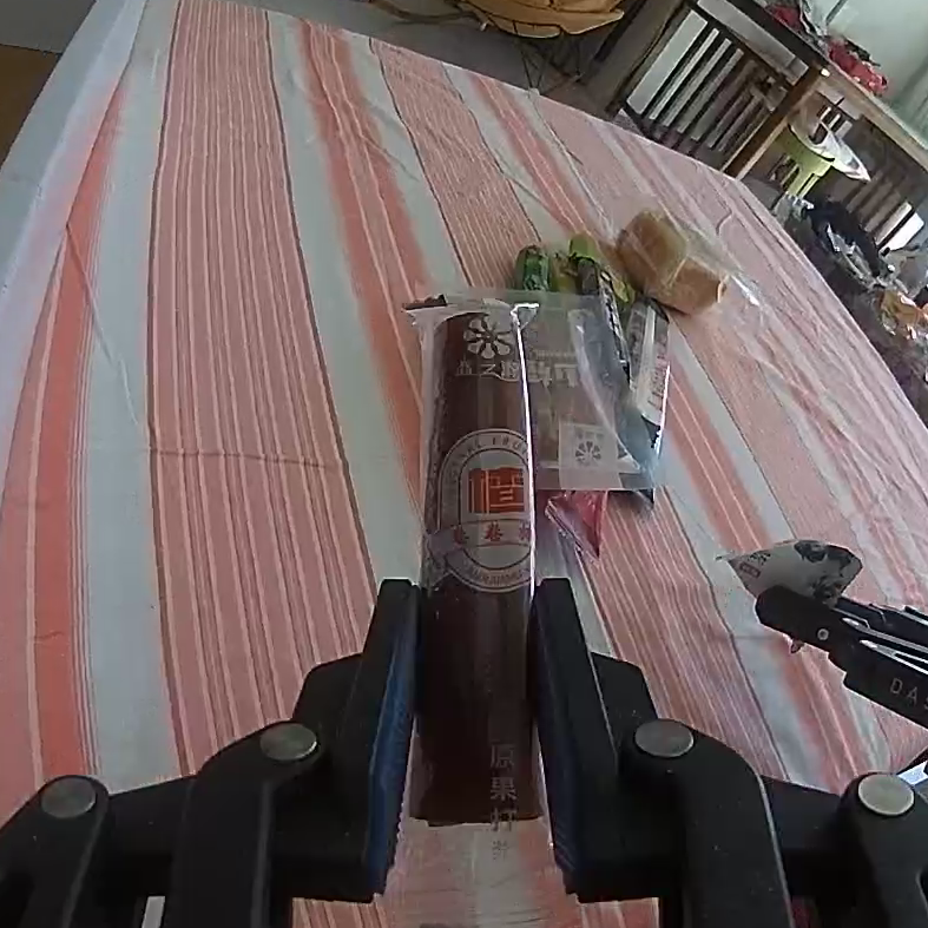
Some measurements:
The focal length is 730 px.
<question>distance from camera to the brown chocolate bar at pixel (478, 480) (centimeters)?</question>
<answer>about 12.3 cm</answer>
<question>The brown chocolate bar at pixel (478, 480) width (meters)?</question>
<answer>about 0.018 m</answer>
